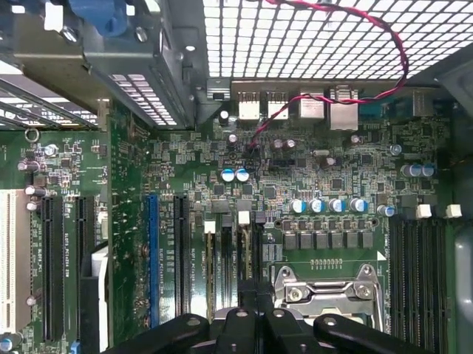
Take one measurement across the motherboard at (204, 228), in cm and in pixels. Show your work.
Real size ≈ 28.0 cm
Opposite edges: (29, 229), (449, 227)
Size in the image = √((449 - 29)² + (229 - 227)²) = 420 px
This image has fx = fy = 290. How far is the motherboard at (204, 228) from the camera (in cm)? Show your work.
Depth = focal length × real size / size in the image = 290 × 28.0 / 420 = 19.3 cm
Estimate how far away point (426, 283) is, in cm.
19.6
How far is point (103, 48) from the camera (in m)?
0.08
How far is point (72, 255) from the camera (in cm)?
18.8
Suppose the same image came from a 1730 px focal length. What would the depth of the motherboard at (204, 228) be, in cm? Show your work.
Depth = focal length × real size / size in the image = 1730 × 28.0 / 420 = 115.3 cm
